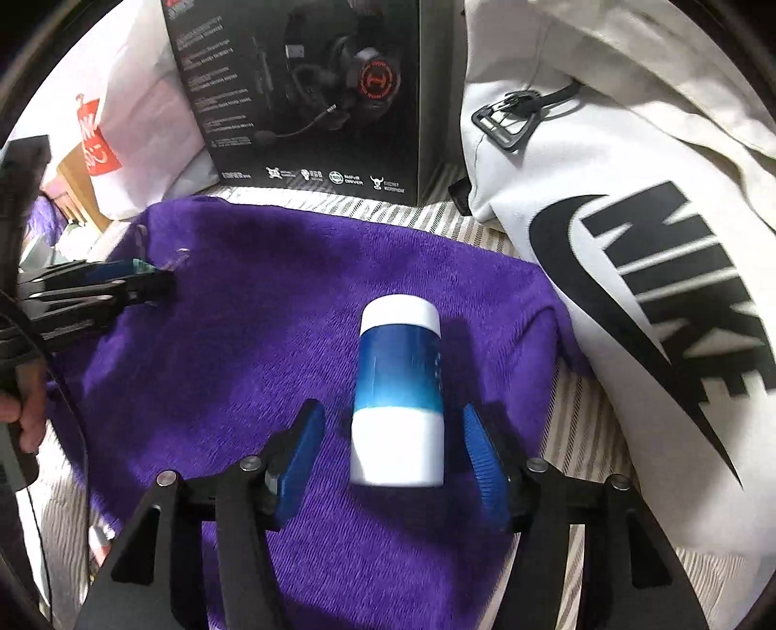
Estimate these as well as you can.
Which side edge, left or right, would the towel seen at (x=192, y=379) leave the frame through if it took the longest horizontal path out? right
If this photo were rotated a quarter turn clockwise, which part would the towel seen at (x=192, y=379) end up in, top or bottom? top
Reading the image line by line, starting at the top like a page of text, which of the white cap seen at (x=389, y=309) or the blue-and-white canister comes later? the blue-and-white canister
